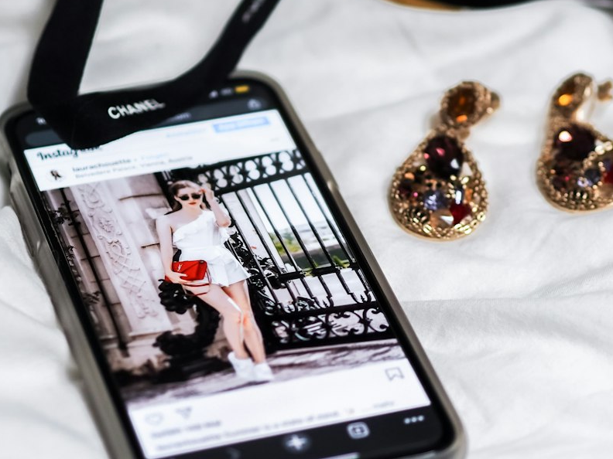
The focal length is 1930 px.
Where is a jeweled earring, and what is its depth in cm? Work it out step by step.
Location: (445, 171)
Opposite edges: (425, 236), (474, 83)
Size in the image = sqrt((474 - 425)^2 + (236 - 83)^2) = 161 px
True size ≈ 4.0 cm
Distance = focal length * true size / size in the image = 1930 * 4.0 / 161 = 48.0 cm
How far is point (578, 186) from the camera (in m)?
0.478
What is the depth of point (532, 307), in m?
0.450
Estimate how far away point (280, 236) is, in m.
0.455
